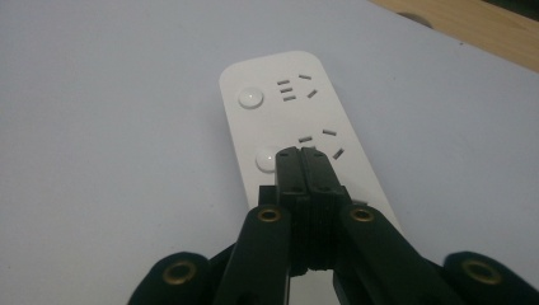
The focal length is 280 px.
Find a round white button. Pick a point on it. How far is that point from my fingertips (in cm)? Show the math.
Where the fingertips would meet: pixel (290, 168), depth ≈ 11.2 cm
Round white button: pixel (252, 95), depth ≈ 16.4 cm
Ahead = object depth − fingertip depth = 16.4 − 11.2 = 5.2 cm
Right of the fingertips ≈ -1.9 cm
Down from the fingertips ≈ -4.0 cm
Total distance = √(ahead² + right² + down²) = √(5.2² + (-1.9)² + (-4.0)²) = 6.8 cm
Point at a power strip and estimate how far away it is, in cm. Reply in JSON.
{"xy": [284, 107], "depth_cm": 16.2}
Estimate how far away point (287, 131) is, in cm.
15.4
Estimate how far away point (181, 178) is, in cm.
17.7
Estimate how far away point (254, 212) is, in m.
0.07
